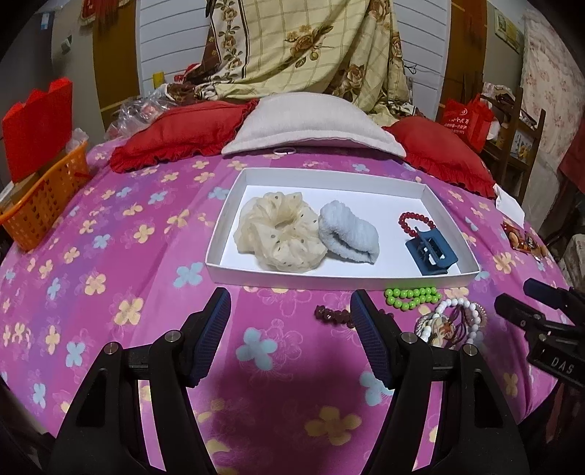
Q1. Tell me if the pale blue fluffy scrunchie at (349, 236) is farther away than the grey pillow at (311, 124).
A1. no

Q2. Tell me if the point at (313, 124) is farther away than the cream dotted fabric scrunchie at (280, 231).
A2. yes

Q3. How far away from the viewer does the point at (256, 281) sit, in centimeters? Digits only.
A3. 22.9

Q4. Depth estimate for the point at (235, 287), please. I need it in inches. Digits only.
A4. 9.3

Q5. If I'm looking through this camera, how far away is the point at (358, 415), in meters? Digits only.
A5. 0.142

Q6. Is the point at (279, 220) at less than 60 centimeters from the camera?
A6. yes

